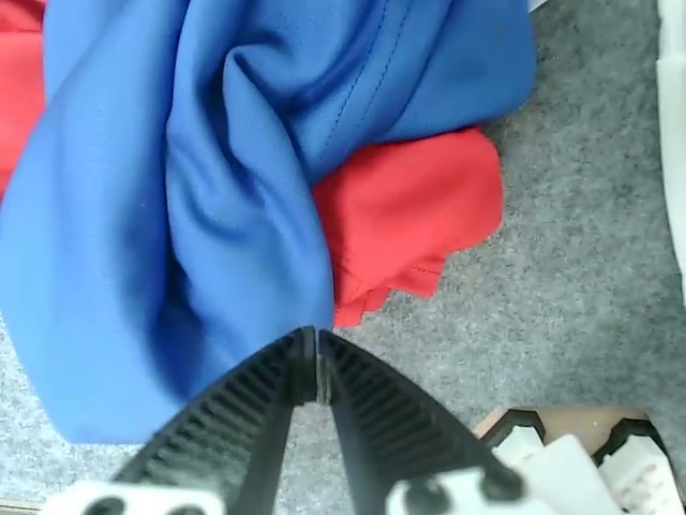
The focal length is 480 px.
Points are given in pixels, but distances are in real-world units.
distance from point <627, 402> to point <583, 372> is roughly 2.8 centimeters
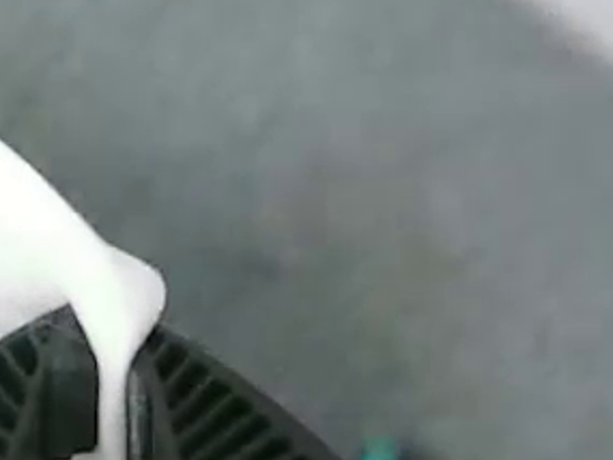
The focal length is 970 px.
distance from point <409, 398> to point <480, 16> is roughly 18.7 centimeters
